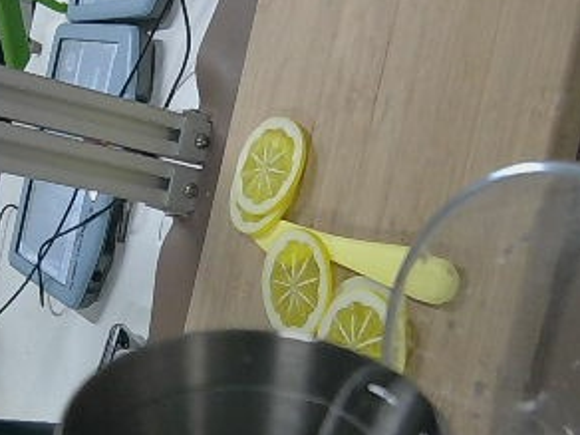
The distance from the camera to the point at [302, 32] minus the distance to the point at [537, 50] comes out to thirteen centimetres.
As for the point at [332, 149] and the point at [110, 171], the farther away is the point at [110, 171].
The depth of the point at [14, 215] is one hundred eighteen centimetres.
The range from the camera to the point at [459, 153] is forty-two centimetres.
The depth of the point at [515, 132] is forty centimetres.
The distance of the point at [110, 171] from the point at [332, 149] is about sixteen centimetres.
